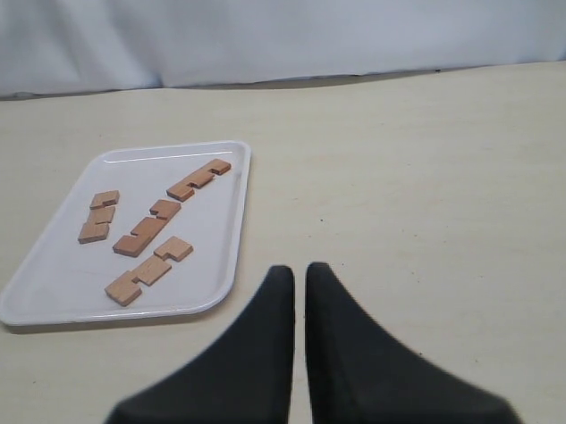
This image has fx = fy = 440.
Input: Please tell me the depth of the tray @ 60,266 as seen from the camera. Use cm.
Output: 39.0
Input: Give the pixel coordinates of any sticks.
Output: 146,228
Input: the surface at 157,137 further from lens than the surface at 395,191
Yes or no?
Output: Yes
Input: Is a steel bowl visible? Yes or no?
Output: No
